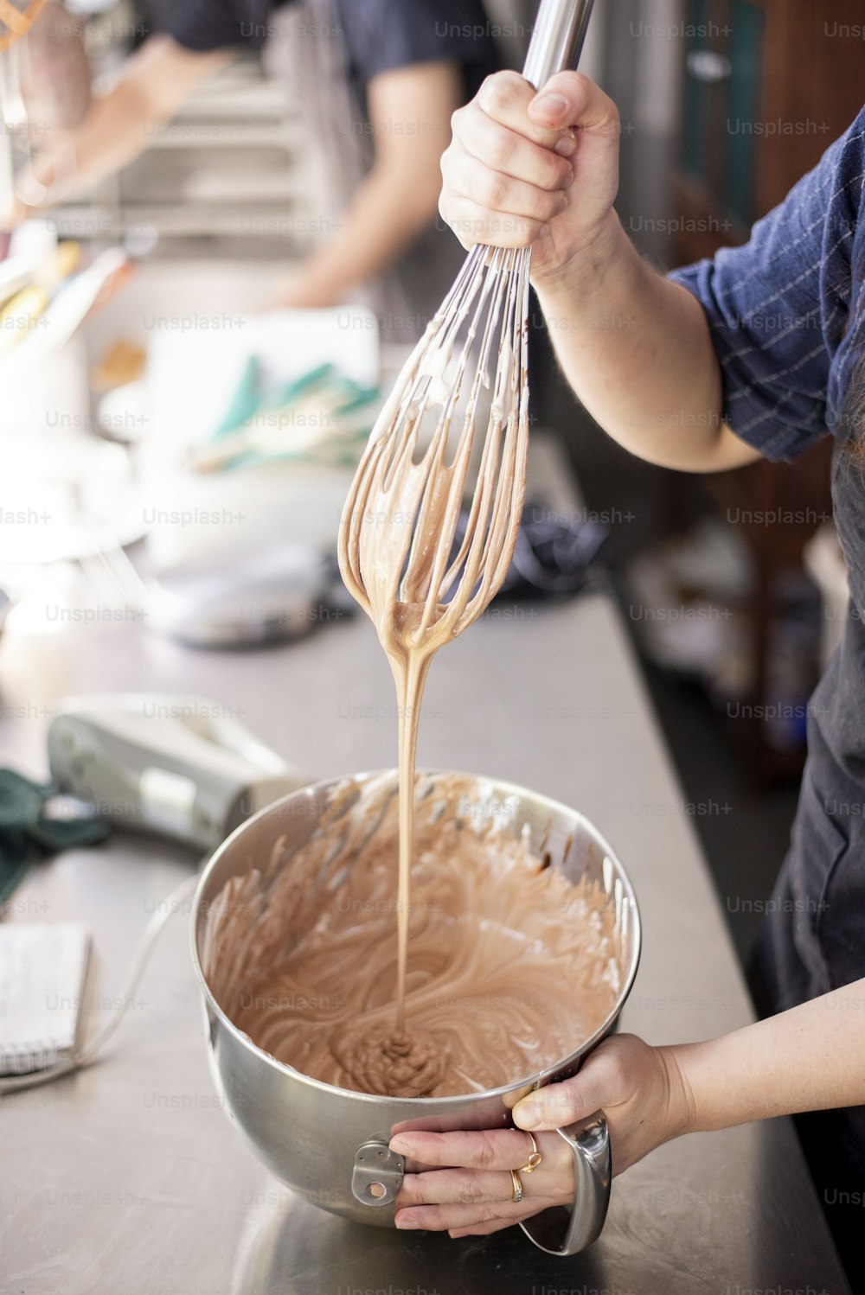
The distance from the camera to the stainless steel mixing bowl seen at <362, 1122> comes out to 846 mm.
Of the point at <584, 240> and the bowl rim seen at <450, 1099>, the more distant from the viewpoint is the point at <584, 240>.
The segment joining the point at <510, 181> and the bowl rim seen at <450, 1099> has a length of 444 mm.
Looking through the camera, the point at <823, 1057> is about 878 mm away.
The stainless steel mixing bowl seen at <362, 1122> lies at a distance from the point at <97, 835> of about 436 mm.
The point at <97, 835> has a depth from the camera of 1224 mm.
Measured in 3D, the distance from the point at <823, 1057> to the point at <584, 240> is 461 mm.
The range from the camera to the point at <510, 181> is 885 mm.
